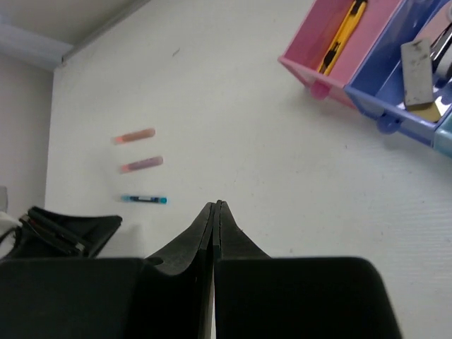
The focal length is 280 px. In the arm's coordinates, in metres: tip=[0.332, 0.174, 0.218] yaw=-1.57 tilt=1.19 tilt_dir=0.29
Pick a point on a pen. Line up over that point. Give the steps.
Pen: pixel (355, 13)
Spot straight below the gripper: (328, 219)
Offset right in the picture ≈ 0.057 m
Offset up in the picture ≈ 0.211 m
Picture right, in the arm's axes = (cos(yaw), sin(yaw)) = (cos(-1.57), sin(-1.57)) = (0.001, -1.000)
Picture up, in the arm's axes = (-sin(yaw), cos(yaw)) = (1.000, 0.001)
Move = offset right · picture right + offset up · picture up = 0.057 · (0.001, -1.000) + 0.211 · (1.000, 0.001) = (0.211, -0.057) m
Target = tip + move = (0.332, 0.174) + (0.211, -0.057) = (0.543, 0.117) m
Distance to move = √(0.211² + (-0.057)²) = 0.219 m
Lined up to begin with (within 0.02 m)? 0.219 ≥ 0.02, so no
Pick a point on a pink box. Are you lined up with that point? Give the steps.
Pink box: pixel (304, 56)
Spot straight below the gripper: (328, 219)
Offset right in the picture ≈ 0.007 m (as if seen from straight overhead; perspective puts the point's pixel left of the landing spot)
Offset up in the picture ≈ 0.166 m
Picture right, in the arm's axes = (cos(yaw), sin(yaw)) = (cos(-1.57), sin(-1.57)) = (0.001, -1.000)
Picture up, in the arm's axes = (-sin(yaw), cos(yaw)) = (1.000, 0.001)
Move = offset right · picture right + offset up · picture up = 0.007 · (0.001, -1.000) + 0.166 · (1.000, 0.001) = (0.166, -0.007) m
Target = tip + move = (0.332, 0.174) + (0.166, -0.007) = (0.498, 0.167) m
Distance to move = √(0.166² + (-0.007)²) = 0.166 m
Lined up (within 0.02 m)? 0.166 ≥ 0.02, so no
